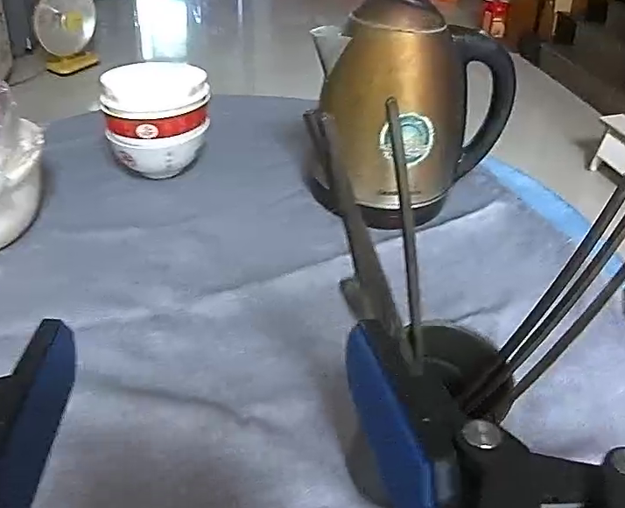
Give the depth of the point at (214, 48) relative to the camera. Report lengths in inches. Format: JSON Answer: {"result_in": 105.9}
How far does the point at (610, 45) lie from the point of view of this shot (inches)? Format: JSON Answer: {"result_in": 97.1}
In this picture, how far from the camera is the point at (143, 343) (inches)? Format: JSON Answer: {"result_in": 15.8}
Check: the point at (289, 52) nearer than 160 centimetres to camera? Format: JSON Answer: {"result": false}
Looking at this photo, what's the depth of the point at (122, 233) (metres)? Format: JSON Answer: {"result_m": 0.501}
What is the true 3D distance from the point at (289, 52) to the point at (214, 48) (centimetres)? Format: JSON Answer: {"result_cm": 40.2}
